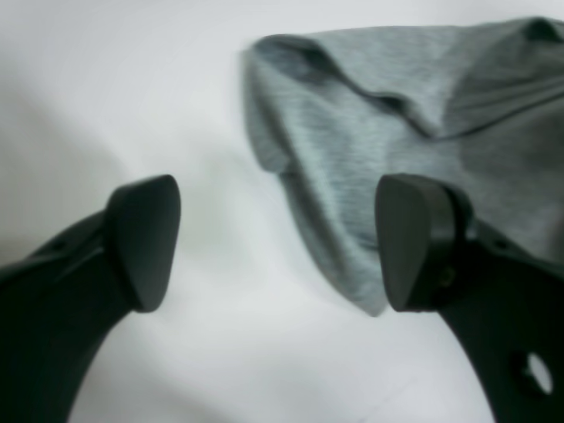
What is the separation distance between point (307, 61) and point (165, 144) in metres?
0.125

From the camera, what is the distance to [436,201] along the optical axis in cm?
7.6

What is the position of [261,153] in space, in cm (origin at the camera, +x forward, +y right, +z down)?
(23.3, -1.5, -4.2)

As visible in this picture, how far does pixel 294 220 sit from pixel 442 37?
184 millimetres

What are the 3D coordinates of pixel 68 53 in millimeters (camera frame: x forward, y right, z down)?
(261, -173, -128)

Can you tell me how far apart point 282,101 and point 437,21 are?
144 mm

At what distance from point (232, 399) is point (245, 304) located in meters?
0.057

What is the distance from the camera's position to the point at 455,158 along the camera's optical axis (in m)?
0.225

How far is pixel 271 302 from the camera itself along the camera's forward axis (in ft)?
0.687

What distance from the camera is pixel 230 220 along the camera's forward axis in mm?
224

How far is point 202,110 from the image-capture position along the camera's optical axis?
0.803 ft

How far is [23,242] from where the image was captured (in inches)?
8.86

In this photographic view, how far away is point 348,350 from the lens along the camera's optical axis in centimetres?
20.1

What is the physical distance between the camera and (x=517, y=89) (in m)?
0.230

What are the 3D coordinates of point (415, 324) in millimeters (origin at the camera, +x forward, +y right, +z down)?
(203, 86, 73)

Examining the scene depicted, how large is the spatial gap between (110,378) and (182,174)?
5.53 inches

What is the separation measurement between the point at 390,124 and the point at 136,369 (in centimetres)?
23.8

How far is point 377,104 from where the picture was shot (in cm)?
23.4
